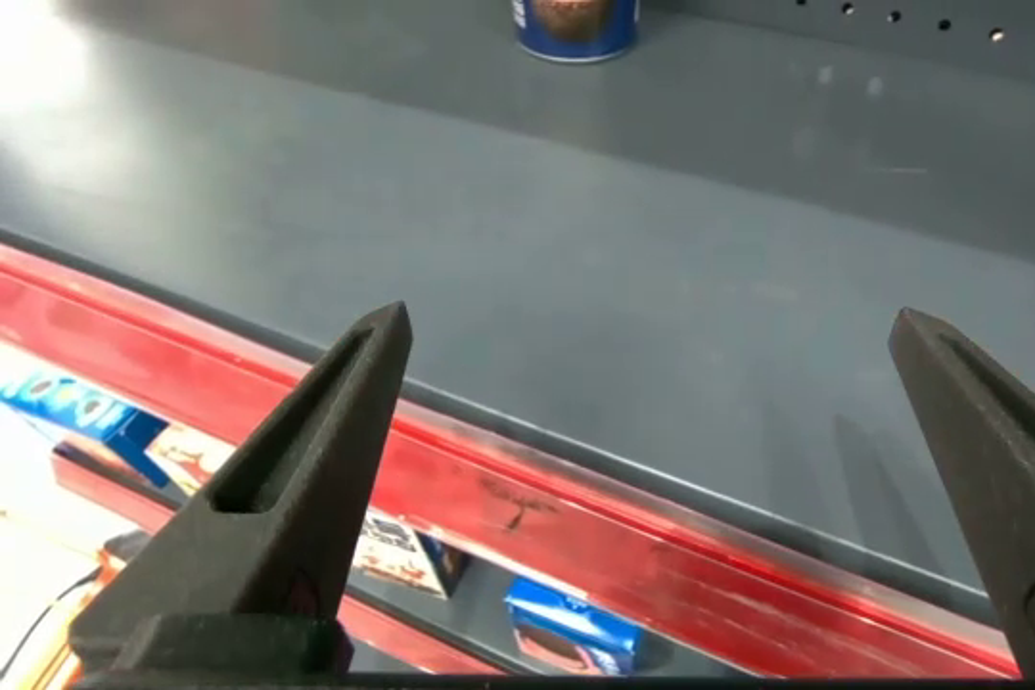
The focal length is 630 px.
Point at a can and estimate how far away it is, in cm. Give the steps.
Location: (556, 41)
Endpoints: (518, 31), (635, 31)
Apparent size = 635 - 518 = 117 px
Actual size ~ 5.5 cm
Depth = focal length * actual size / apparent size = 630 * 5.5 / 117 = 29.6 cm
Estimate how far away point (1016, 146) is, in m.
0.239
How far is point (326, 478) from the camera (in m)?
0.084
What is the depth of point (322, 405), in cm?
9.3
